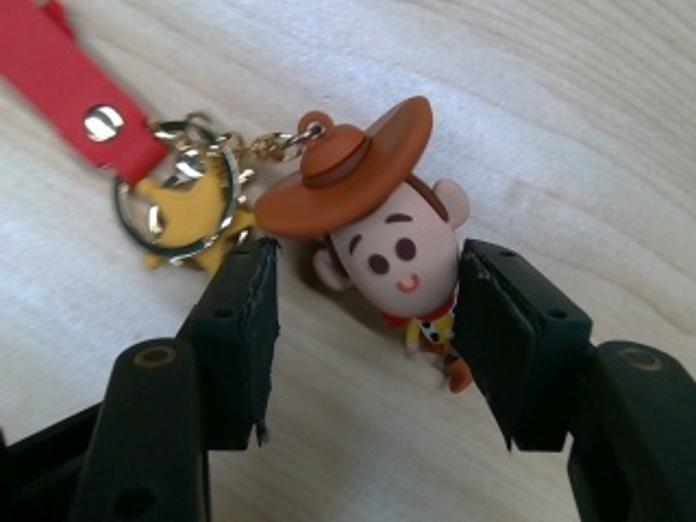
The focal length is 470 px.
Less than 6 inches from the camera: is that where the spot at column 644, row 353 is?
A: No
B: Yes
B
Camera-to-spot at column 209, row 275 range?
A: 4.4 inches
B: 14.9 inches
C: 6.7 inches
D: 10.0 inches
A
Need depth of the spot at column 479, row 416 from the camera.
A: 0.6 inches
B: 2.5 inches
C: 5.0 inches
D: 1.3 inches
C
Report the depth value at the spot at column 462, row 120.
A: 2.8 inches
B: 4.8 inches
B
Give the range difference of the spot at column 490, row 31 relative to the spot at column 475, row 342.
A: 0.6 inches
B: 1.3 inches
B
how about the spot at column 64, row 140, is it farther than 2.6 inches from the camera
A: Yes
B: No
A
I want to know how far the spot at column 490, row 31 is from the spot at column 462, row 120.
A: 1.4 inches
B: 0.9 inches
B
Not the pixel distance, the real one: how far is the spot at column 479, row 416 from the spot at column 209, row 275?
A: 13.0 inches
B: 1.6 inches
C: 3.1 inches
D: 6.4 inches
C
